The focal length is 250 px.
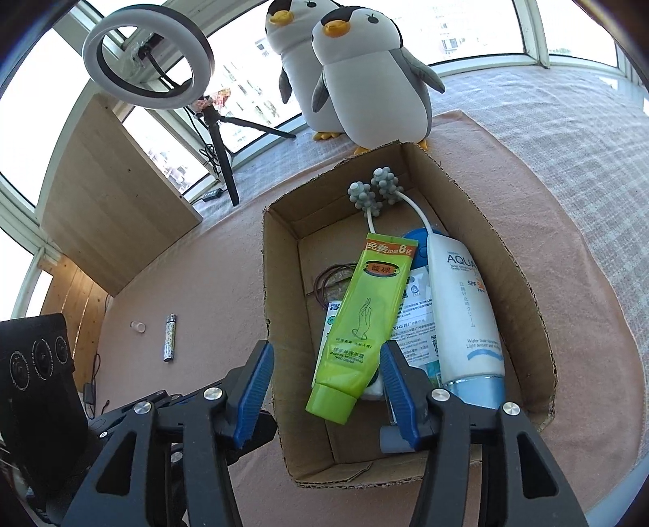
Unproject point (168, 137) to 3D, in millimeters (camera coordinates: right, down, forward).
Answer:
(-360, -328, 417)

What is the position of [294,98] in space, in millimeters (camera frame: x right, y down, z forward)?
(-65, -378, 414)

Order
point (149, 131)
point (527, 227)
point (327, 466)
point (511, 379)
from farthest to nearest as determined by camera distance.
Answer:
point (149, 131), point (527, 227), point (327, 466), point (511, 379)

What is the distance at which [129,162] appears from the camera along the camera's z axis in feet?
1.14

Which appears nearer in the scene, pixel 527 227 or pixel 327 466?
pixel 327 466

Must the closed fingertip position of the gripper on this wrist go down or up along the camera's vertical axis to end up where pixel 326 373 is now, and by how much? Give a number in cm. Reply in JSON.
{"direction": "down", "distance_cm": 2.0}

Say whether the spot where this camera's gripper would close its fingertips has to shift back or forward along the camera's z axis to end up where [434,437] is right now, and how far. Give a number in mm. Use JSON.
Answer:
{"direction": "back", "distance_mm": 69}

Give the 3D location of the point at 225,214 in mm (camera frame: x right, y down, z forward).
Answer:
(-191, -127, 437)

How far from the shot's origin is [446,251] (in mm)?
166

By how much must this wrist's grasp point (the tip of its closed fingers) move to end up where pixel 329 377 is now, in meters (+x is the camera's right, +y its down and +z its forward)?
(0.001, 0.022, 0.015)

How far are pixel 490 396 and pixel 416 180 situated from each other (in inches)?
8.45

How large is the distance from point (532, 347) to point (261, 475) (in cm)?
25.2

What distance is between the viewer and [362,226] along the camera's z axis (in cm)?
25.8

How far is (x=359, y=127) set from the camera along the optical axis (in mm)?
264

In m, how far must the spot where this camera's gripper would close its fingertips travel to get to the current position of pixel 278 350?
0.06

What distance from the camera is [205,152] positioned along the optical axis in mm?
426

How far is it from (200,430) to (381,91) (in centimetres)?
30.9

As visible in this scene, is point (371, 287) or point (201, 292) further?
point (201, 292)

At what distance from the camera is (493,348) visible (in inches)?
4.63

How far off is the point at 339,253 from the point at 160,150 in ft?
1.75

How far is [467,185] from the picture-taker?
0.23 meters

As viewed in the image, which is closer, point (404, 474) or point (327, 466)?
point (404, 474)

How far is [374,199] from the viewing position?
0.24 m

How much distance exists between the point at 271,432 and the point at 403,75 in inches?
12.97

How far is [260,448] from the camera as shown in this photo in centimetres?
20.0

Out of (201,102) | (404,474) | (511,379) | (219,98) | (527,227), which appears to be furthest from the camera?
(219,98)

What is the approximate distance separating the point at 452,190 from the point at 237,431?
0.655ft
